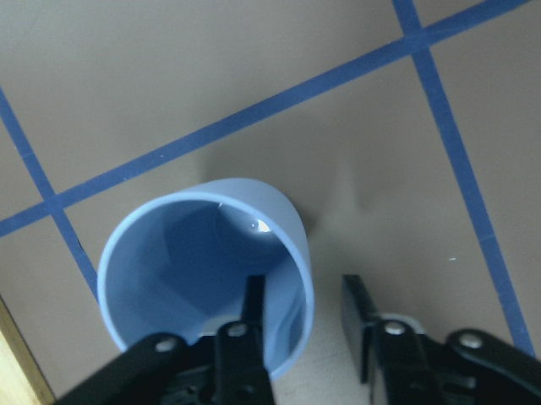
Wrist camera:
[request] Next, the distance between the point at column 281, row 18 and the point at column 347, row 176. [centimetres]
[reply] 9.1 cm
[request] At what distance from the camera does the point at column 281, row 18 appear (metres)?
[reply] 0.206 m
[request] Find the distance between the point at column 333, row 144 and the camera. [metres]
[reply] 0.210 m
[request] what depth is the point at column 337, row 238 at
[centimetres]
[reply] 21.9 cm
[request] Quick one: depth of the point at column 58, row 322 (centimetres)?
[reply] 24.4 cm
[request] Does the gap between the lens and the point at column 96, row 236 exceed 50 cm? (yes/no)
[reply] No
